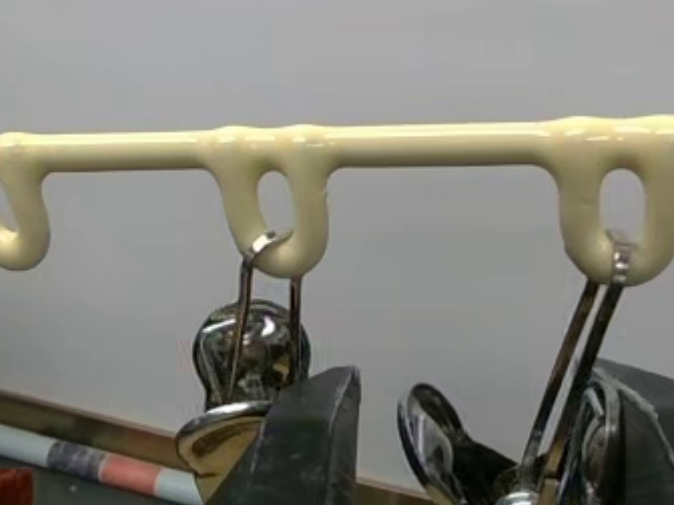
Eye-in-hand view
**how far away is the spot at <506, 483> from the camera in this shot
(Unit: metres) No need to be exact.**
Its depth is about 0.10 m.

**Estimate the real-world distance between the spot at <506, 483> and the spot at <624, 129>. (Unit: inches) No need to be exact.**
Close to 2 in.

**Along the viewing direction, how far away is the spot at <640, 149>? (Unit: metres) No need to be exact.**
The depth is 0.08 m.

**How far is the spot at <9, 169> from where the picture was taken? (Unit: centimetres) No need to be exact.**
Looks like 10 cm.

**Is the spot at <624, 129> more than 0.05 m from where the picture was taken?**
Yes

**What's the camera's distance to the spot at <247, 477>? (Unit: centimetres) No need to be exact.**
7 cm from the camera.

